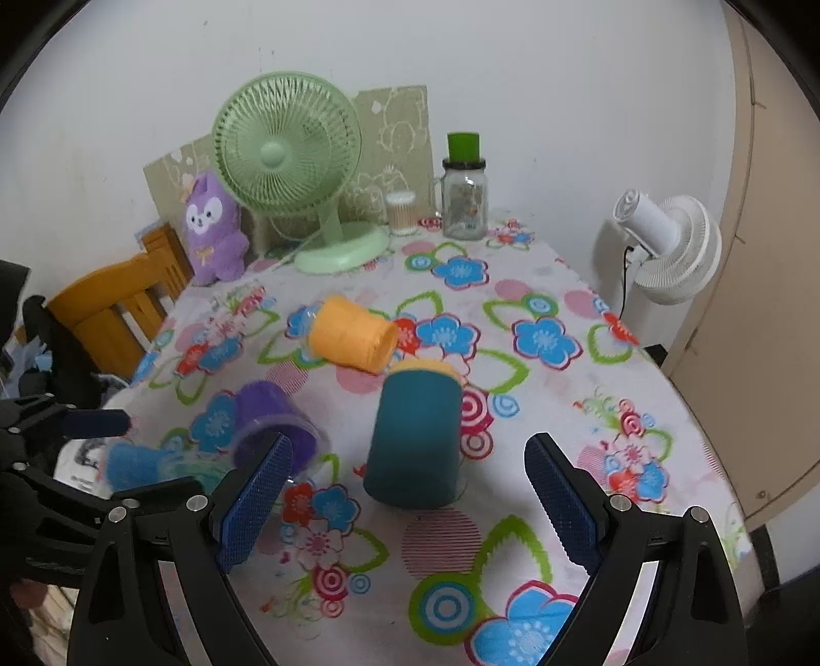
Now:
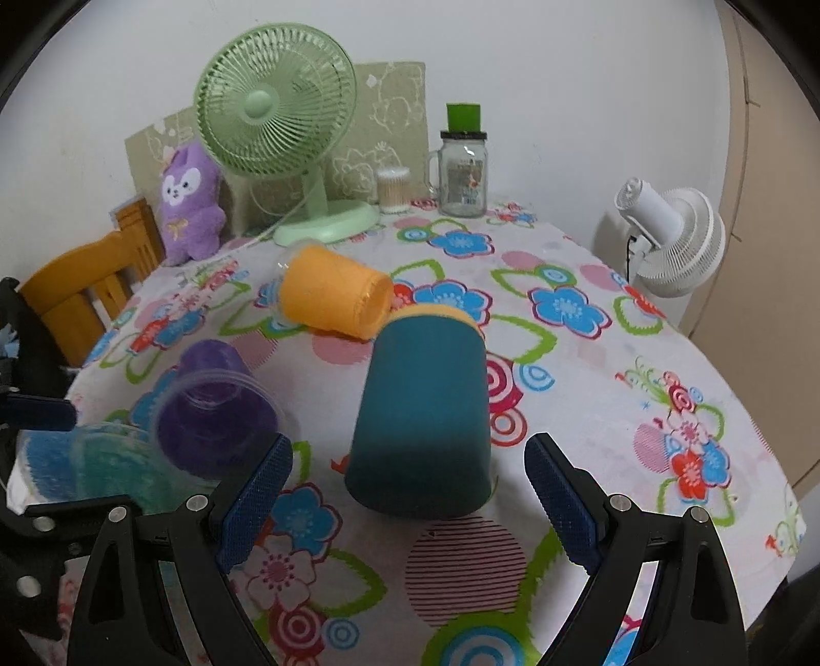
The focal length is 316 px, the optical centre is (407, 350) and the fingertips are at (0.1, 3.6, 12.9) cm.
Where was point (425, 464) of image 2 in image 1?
[411, 476]
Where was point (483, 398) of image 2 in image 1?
[453, 431]
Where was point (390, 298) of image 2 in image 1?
[396, 336]
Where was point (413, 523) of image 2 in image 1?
[407, 511]
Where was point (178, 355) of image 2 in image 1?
[226, 380]
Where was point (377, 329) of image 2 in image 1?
[386, 363]
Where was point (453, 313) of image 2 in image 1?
[438, 366]
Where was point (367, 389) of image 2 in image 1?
[379, 417]
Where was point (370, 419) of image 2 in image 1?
[380, 443]
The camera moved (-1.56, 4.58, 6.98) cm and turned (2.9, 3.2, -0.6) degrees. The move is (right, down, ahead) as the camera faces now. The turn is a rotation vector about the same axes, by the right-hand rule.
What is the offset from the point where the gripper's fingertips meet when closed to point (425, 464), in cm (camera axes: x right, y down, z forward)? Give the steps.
Same point in image 1: (411, 476)
Lens distortion: small
With the camera's turn undone = (411, 476) rotated by (-2.9, -3.2, 0.6) degrees = (392, 495)
Shift in x = 392 − 425 = -33 px
Pixels from centre = 392 − 407 = -15 px
Depth = (focal length × move right − pixels from centre × move ahead) ÷ shift = (316 × (-1.56) − (-15) × 6.98) ÷ (-33) = (-492.96 − (-104.7)) ÷ (-33) = -388.26 ÷ (-33) = 11.8 cm
Right of the camera ≈ 0.7 cm
Down from the camera ≈ 4.5 cm
Offset = (right, down, depth) − fingertips = (0.7, 4.5, 11.8) − (0.1, 3.6, 12.9) = (0.6, 0.9, -1.1) cm
Between the fingers? yes
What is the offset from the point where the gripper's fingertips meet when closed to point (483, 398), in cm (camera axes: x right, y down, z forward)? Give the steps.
Same point in image 1: (453, 431)
Lens distortion: small
With the camera's turn undone = (453, 431) rotated by (-2.9, -3.2, 0.6) degrees = (435, 448)
Shift in y = 448 − 398 = 50 px
Pixels from centre = 448 − 350 = 98 px
Depth = (focal length × move down − pixels from centre × move ahead) ÷ shift = (316 × 4.58 − 98 × 6.98) ÷ 50 = (1447.28 − 684.04) ÷ 50 = 763.24 ÷ 50 = 15.3 cm
Right of the camera = (x − centre x) × depth ÷ focal length = (483 − 407) × 15.3 ÷ 316 = 3.7 cm
Down from the camera = (y − centre y) × depth ÷ focal length = (398 − 350) × 15.3 ÷ 316 = 2.3 cm
Offset = (right, down, depth) − fingertips = (3.7, 2.3, 15.3) − (0.1, 3.6, 12.9) = (3.6, -1.3, 2.4) cm
Between the fingers? no
